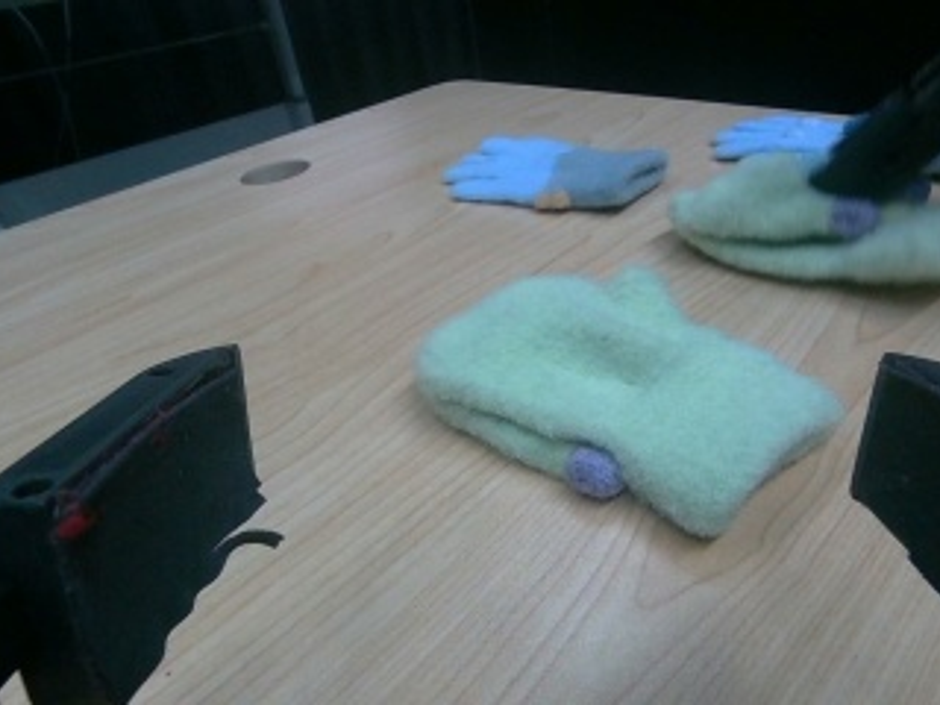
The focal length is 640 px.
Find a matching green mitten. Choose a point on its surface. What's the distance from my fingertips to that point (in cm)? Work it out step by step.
Where the fingertips would meet: pixel (547, 395), depth ≈ 11.4 cm
Matching green mitten: pixel (609, 389), depth ≈ 17.9 cm
Forward = object depth - fingertip depth = 17.9 - 11.4 = 6.5 cm
Right of the fingertips ≈ 2.3 cm
Down from the fingertips ≈ 0.3 cm
Straight-line distance = √(forward² + right² + down²) = √(6.5² + 2.3² + 0.3²) = 6.9 cm
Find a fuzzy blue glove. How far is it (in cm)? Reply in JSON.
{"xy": [539, 171], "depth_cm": 35.5}
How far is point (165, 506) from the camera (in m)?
0.072
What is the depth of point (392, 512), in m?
0.176
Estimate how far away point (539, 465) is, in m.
0.181
